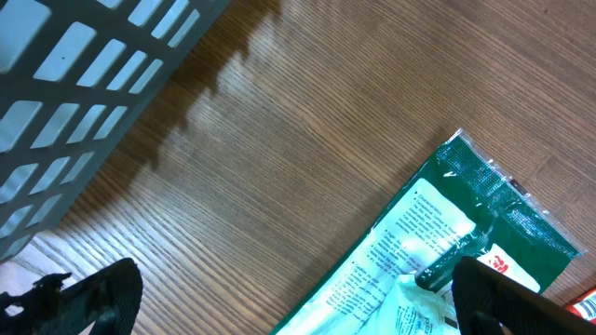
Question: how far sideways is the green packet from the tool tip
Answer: Estimate: 12.0 cm right.

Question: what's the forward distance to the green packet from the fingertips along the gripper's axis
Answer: 11.4 cm forward.

